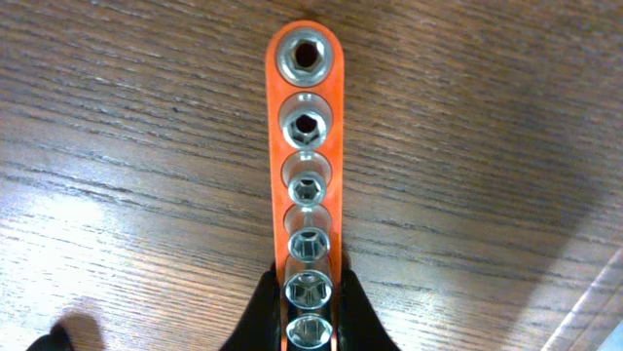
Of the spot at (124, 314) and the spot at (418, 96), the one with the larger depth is the spot at (124, 314).
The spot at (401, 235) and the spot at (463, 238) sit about 19 millimetres from each other.
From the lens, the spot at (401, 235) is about 92 millimetres away.
